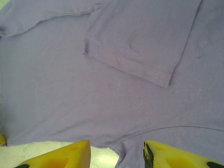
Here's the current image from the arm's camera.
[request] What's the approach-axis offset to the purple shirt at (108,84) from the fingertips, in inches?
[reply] The purple shirt at (108,84): 7.9 in.
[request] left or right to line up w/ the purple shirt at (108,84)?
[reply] Left for the purple shirt at (108,84).
